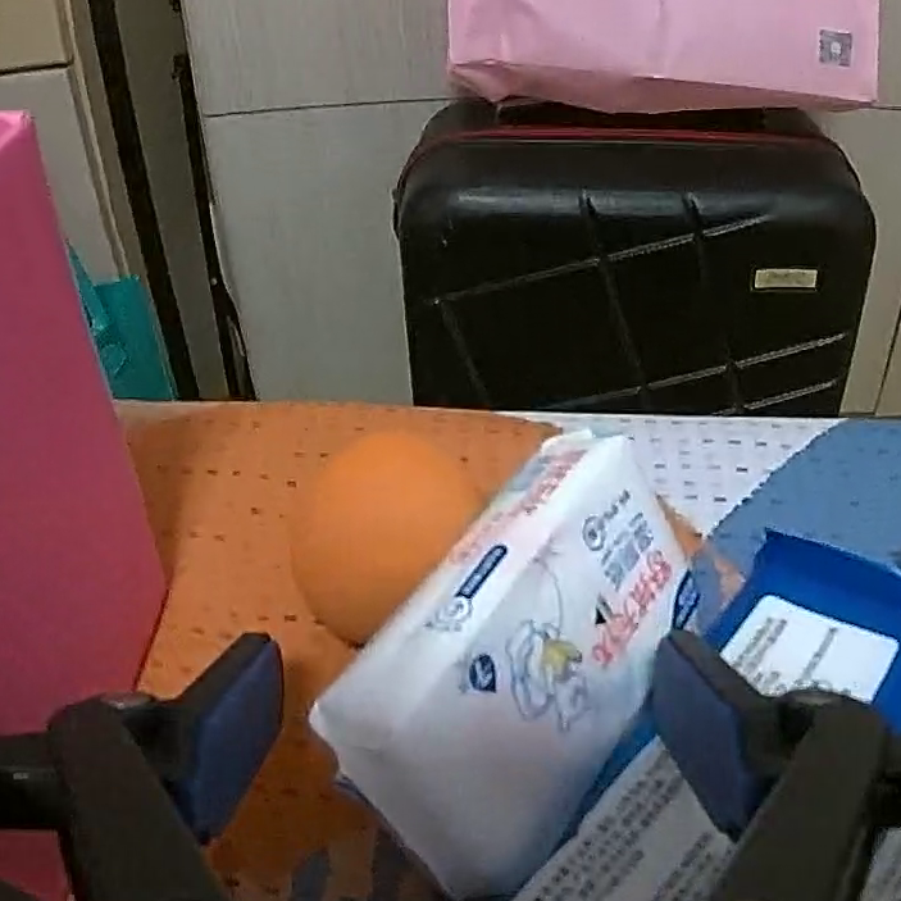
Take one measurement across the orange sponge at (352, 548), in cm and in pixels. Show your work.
Real size ≈ 4.1 cm
Opposite edges: (308, 605), (436, 444)
Size in pixels = √((436 - 308)² + (605 - 444)²) = 206 px
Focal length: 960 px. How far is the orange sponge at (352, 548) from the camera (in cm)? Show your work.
Distance from the camera = focal length × real size / size in pixels = 960 × 4.1 / 206 = 19.1 cm
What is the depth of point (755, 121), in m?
0.708
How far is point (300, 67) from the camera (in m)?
0.810
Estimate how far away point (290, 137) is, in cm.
85.6
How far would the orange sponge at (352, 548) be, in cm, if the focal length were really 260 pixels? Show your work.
Distance from the camera = focal length × real size / size in pixels = 260 × 4.1 / 206 = 5.2 cm
